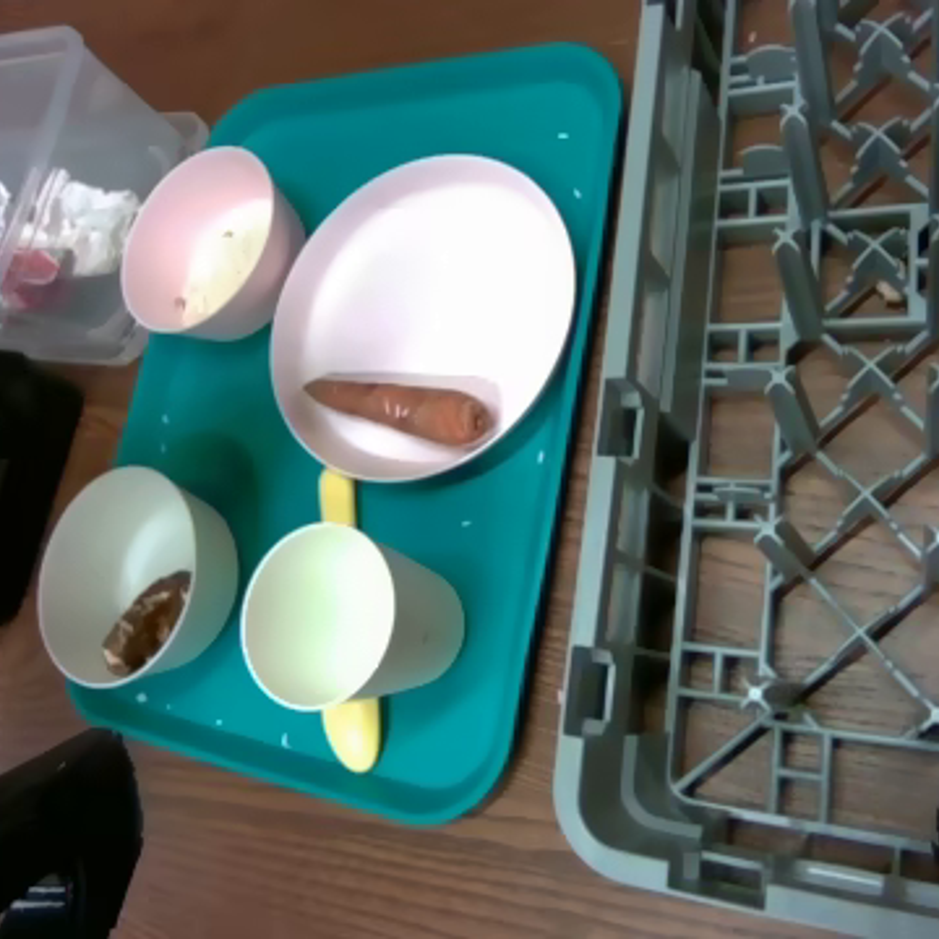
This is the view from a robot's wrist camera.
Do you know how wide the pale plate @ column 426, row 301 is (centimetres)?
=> 18.7
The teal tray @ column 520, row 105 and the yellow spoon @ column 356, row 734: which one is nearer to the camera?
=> yellow spoon
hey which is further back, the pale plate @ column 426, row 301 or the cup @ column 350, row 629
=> pale plate
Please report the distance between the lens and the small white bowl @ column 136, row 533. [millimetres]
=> 496
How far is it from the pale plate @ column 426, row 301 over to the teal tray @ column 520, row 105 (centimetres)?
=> 12.5
